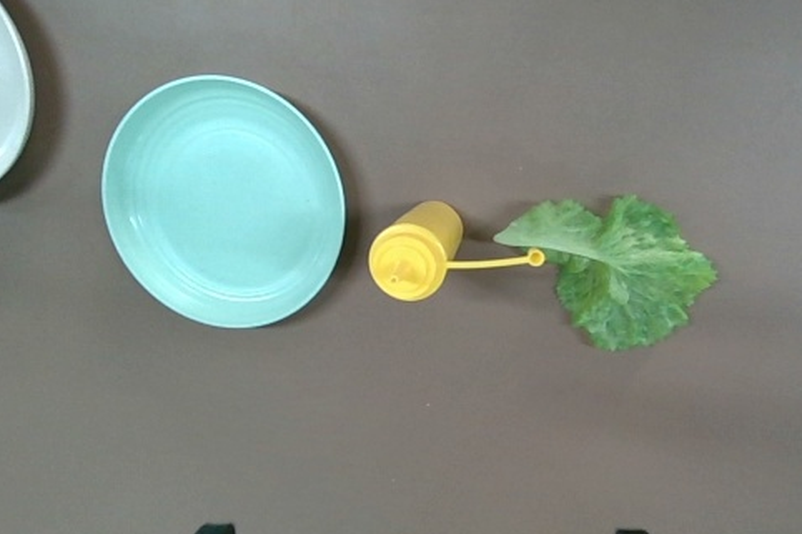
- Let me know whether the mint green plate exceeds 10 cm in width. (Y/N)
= Y
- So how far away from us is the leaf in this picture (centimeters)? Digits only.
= 50.2
